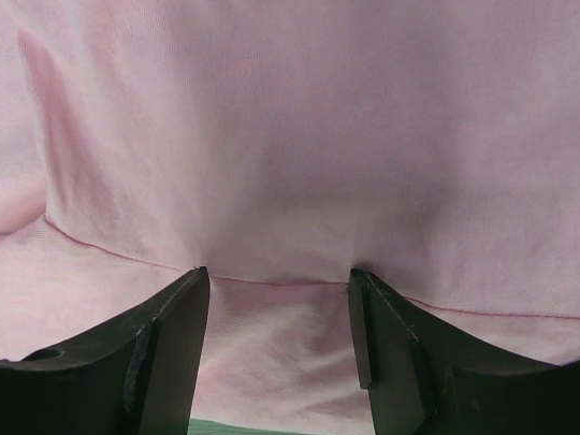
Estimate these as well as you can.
> Tell me the distance from the viewpoint to the spot at pixel (301, 217). Tell me briefly.
The camera is 14.4 centimeters from the spot at pixel (301, 217).
> Camera-to-spot at pixel (242, 302) range? Tell me briefly.
Roughly 15.9 centimeters from the viewpoint.
> Can you tell if the spot at pixel (183, 283) is more than 6 centimeters away from the camera? True or false?
true
> the spot at pixel (334, 63) further than 20 centimeters from cam
True or false?
false
